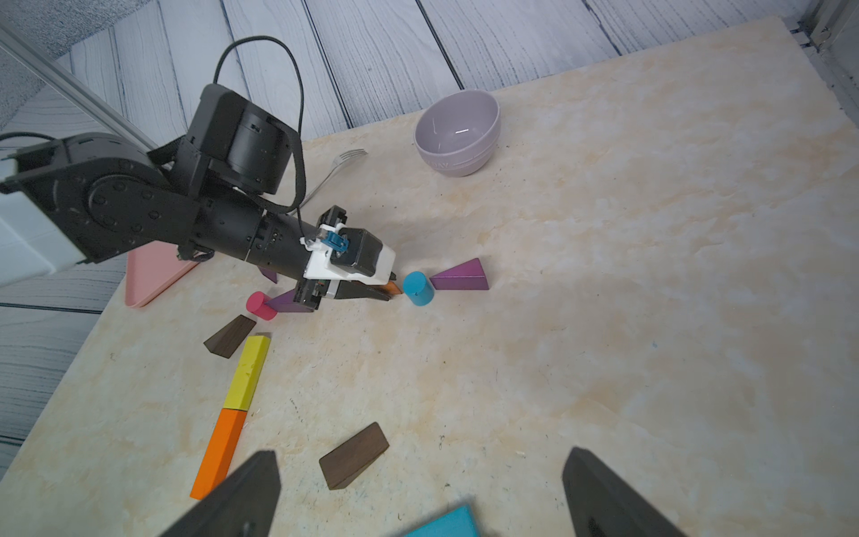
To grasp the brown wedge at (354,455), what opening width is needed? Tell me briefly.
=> Maybe 0.032 meters.
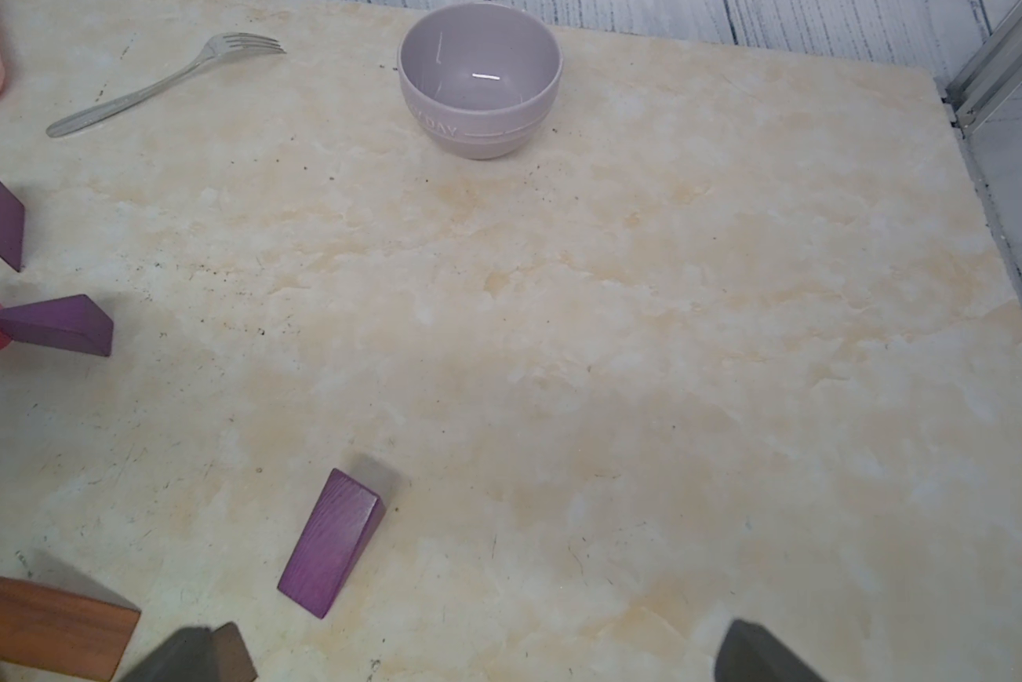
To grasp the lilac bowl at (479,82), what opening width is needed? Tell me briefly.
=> Maybe 0.114 meters.
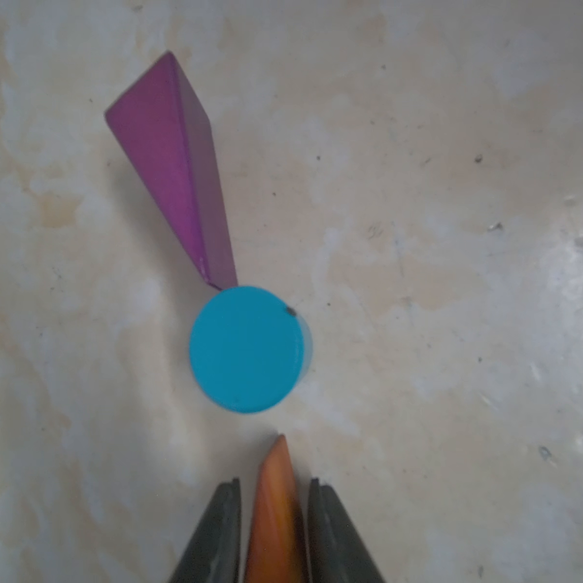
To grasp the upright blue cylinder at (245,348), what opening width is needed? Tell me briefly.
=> Maybe 0.029 meters.
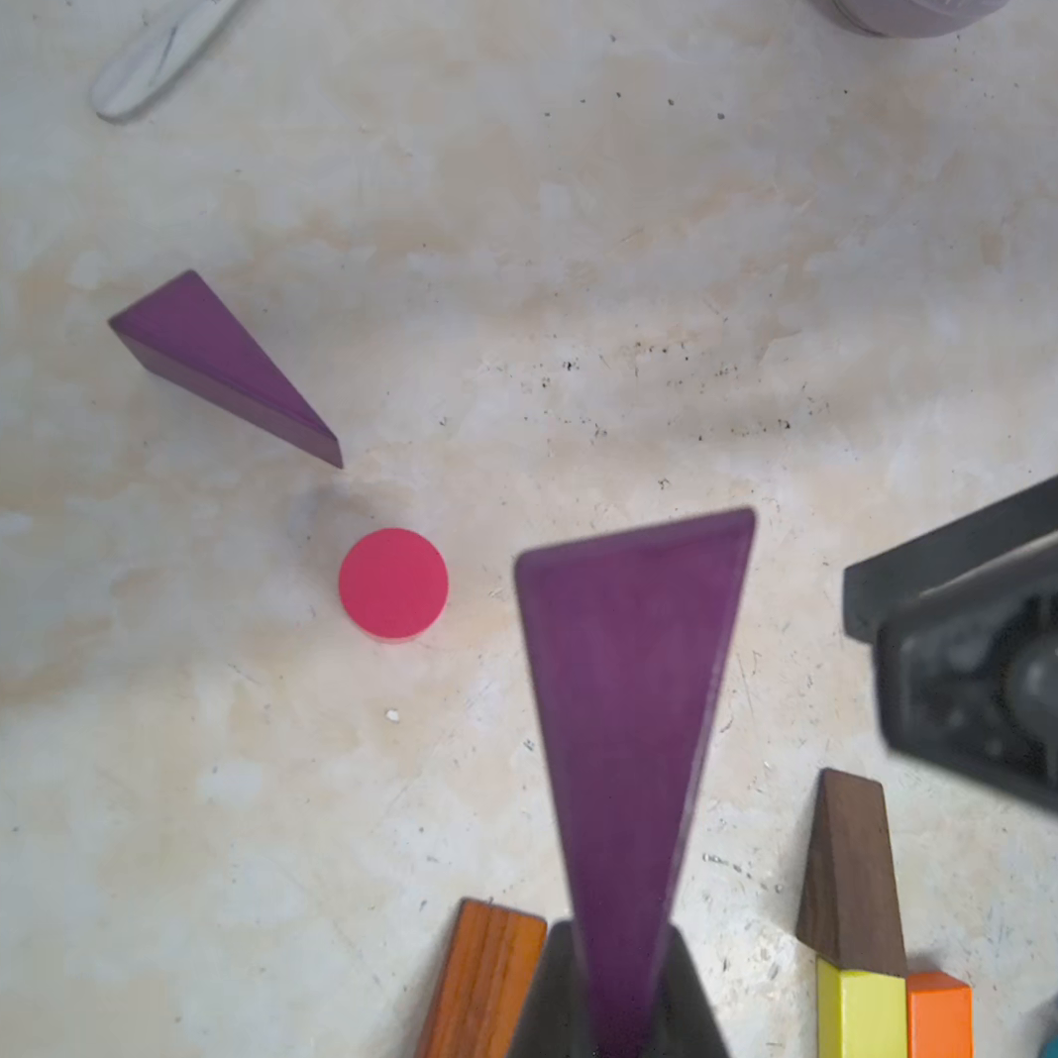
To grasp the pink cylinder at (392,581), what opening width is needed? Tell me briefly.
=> Maybe 0.030 meters.
